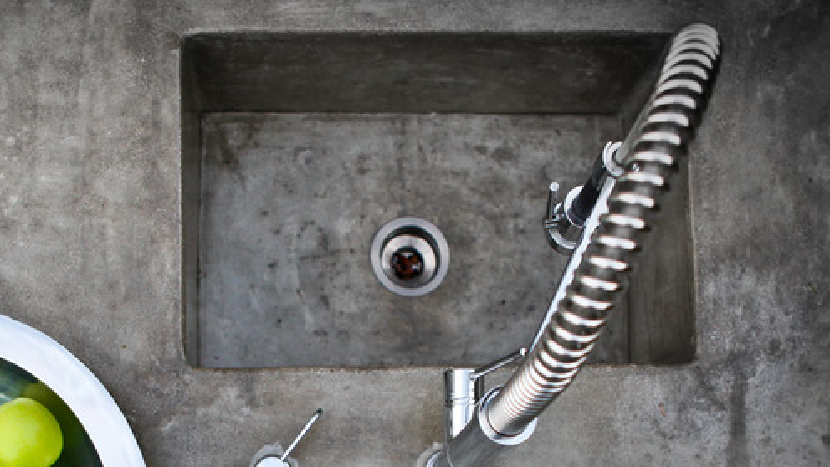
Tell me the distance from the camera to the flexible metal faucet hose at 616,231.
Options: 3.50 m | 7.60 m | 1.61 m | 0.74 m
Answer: 0.74 m
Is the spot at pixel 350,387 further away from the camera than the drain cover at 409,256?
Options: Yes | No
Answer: No
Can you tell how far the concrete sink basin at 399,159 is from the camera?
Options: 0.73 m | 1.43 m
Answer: 1.43 m
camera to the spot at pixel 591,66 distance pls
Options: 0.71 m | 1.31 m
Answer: 1.31 m
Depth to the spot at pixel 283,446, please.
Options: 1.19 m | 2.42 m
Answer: 1.19 m
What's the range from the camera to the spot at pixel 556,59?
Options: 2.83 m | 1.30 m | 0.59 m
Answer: 1.30 m
